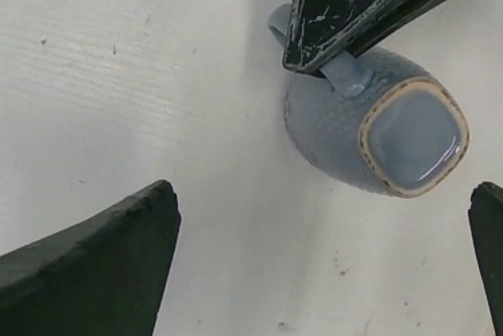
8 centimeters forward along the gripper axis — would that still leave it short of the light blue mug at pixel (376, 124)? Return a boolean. False
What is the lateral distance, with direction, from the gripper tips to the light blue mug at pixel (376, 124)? That's 19 millimeters to the right.
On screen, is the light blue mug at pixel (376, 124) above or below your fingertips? In the shot, the light blue mug at pixel (376, 124) is above the fingertips.
